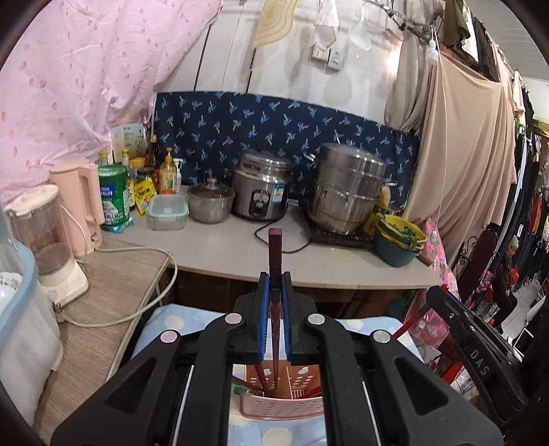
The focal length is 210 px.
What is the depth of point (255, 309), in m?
0.09
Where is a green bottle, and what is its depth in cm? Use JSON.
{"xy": [114, 199], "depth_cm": 52.4}
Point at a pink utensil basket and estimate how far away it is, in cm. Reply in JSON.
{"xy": [281, 401], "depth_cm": 19.3}
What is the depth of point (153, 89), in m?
0.75
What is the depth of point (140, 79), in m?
0.60
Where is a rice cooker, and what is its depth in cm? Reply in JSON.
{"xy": [263, 188], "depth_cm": 78.1}
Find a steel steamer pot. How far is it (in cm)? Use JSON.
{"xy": [348, 188], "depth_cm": 70.4}
